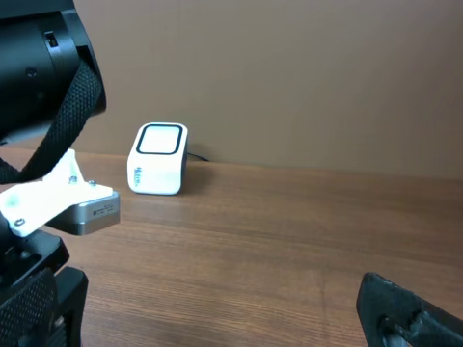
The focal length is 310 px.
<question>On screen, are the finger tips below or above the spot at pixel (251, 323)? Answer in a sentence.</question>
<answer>In the photo, the finger tips are above the spot at pixel (251, 323).</answer>
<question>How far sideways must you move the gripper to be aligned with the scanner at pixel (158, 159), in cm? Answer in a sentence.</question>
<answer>The arm's lateral step to align the jaws with the scanner at pixel (158, 159) is 8.1 centimetres left.</answer>
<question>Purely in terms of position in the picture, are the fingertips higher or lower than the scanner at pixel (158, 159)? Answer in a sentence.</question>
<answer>The fingertips are lower in the picture.</answer>
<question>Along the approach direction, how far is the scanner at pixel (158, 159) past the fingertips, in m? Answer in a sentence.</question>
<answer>In the gripper's forward direction, the gap from the tips to the scanner at pixel (158, 159) measures 0.396 metres.</answer>
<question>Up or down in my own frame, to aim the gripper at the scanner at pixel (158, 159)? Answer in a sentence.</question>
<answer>In the end effector's frame, pointing straight at the scanner at pixel (158, 159) requires the gripper to move down.</answer>
